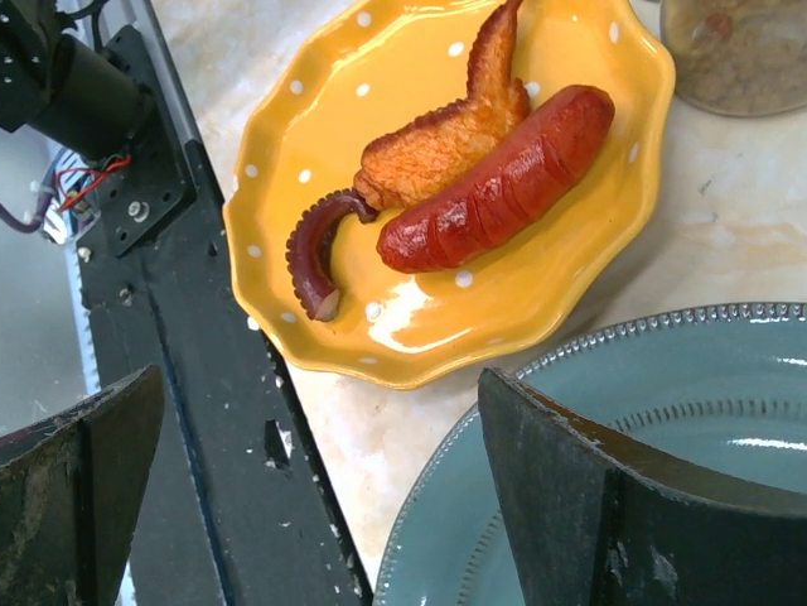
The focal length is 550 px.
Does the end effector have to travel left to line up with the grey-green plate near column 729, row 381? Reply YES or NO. NO.
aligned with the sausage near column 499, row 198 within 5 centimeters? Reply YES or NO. NO.
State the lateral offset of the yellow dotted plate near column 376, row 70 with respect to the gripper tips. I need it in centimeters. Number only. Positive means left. -2.5
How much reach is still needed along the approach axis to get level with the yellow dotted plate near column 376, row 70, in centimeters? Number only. 18.2
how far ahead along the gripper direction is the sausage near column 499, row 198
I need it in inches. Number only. 2.7
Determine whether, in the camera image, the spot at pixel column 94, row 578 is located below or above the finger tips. Below.
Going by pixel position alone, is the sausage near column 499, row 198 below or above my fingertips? Above.
